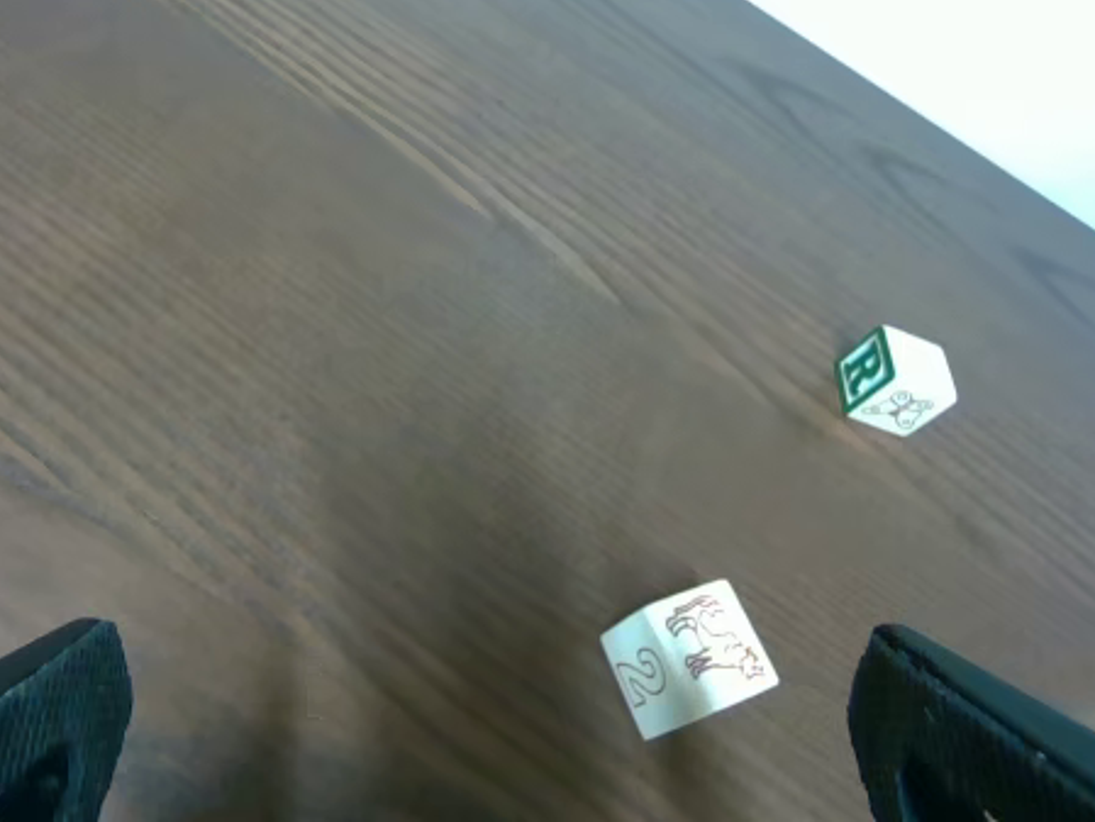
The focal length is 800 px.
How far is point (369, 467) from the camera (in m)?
0.233
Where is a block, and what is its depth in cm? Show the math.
Location: (691, 667)
Endpoints: (619, 686), (753, 627)
Apparent span = √((753 - 619)² + (686 - 627)²) = 146 px
True span ≈ 4.0 cm
Distance from the camera = focal length · true span / apparent span = 800 · 4.0 / 146 = 21.9 cm
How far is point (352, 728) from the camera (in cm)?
19.2
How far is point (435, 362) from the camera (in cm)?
26.4
